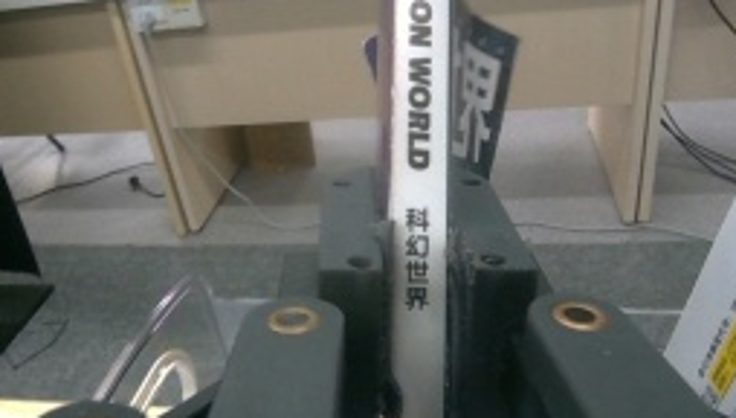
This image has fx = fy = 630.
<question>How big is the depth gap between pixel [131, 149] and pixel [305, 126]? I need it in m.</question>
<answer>0.30</answer>
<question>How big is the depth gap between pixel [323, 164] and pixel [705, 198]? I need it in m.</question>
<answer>0.36</answer>
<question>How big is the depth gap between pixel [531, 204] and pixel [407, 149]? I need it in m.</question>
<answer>1.60</answer>
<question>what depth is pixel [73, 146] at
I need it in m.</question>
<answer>2.36</answer>
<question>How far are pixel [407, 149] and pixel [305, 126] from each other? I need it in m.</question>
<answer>1.90</answer>
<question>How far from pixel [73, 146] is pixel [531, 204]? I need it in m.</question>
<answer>1.72</answer>
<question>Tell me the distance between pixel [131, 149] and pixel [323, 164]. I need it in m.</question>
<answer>0.77</answer>
